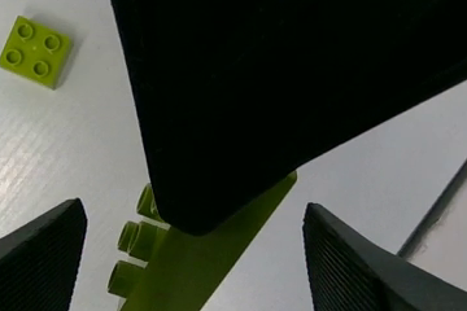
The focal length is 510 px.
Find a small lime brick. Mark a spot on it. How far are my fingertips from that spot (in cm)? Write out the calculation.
Where the fingertips would meet: pixel (191, 211), depth ≈ 14.9 cm
Small lime brick: pixel (35, 51), depth ≈ 28.7 cm
Ahead = object depth − fingertip depth = 28.7 − 14.9 = 13.8 cm
Right of the fingertips ≈ -9.4 cm
Down from the fingertips ≈ -7.4 cm
Total distance = √(ahead² + right² + down²) = √(13.8² + (-9.4)² + (-7.4)²) = 18.3 cm
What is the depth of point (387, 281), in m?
0.088
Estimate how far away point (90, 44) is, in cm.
30.8
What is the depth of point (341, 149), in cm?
33.5
